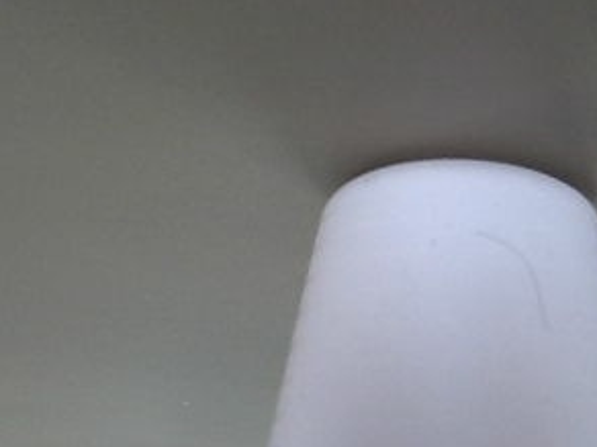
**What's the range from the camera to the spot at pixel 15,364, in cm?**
About 42.7 centimetres from the camera.

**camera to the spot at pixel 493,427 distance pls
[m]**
Maybe 0.143 metres.

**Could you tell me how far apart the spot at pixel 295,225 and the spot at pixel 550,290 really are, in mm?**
Straight line: 80 millimetres.

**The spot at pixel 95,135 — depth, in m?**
The camera is 0.191 metres from the spot at pixel 95,135.

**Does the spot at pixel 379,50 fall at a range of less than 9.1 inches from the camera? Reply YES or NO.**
YES

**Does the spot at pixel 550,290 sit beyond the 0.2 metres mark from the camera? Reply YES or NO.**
NO

